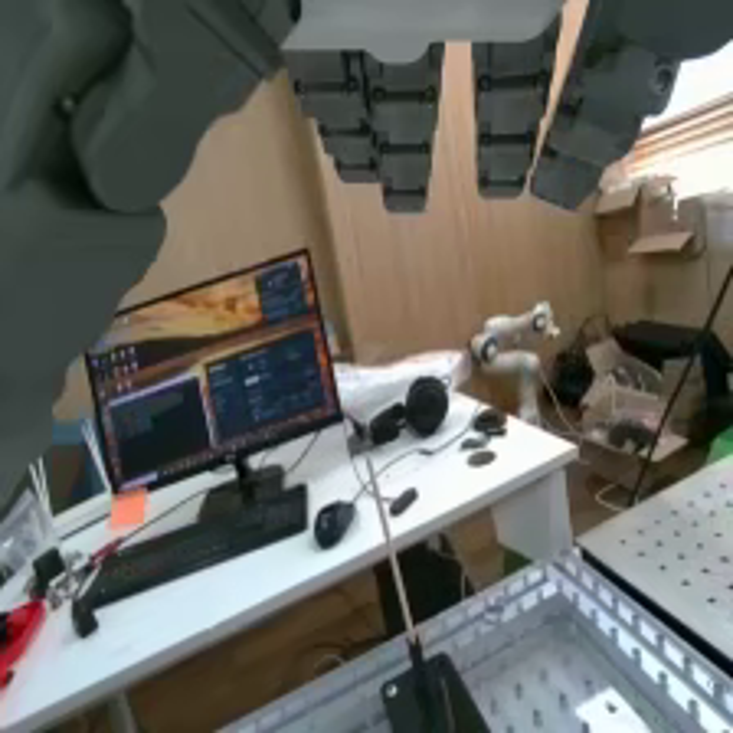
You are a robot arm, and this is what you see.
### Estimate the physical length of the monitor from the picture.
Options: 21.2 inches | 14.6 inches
21.2 inches

